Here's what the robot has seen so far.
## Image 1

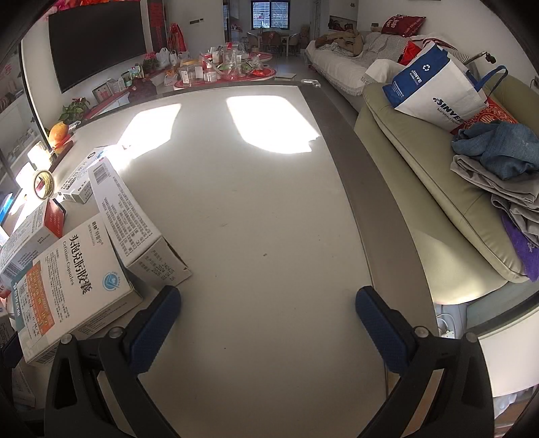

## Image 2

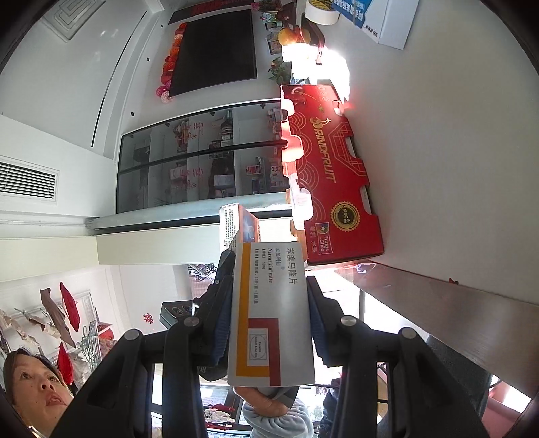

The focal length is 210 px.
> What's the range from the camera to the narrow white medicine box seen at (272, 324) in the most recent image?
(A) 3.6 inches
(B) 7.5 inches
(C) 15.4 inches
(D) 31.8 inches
(A) 3.6 inches
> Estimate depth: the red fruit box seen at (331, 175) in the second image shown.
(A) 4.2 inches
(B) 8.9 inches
(B) 8.9 inches
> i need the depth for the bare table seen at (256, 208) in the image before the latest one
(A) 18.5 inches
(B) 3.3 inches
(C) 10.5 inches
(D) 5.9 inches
(D) 5.9 inches
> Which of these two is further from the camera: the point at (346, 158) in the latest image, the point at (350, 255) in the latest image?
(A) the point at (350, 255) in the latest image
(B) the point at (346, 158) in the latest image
(B) the point at (346, 158) in the latest image
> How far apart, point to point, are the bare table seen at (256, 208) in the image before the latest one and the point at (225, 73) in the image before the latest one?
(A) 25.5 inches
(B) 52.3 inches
(B) 52.3 inches
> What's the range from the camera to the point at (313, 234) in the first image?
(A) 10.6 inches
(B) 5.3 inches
(B) 5.3 inches
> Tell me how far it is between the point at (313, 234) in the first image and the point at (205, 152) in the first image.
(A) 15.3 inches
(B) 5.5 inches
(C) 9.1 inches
(B) 5.5 inches
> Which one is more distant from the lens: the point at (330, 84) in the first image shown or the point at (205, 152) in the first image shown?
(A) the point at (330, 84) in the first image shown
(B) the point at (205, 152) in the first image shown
(A) the point at (330, 84) in the first image shown
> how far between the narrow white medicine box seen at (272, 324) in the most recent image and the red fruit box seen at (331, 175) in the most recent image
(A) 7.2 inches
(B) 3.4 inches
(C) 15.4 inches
(A) 7.2 inches
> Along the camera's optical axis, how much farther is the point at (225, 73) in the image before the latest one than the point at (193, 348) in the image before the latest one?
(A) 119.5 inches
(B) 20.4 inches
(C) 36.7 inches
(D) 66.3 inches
(C) 36.7 inches
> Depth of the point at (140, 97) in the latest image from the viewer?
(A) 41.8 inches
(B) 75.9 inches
(B) 75.9 inches
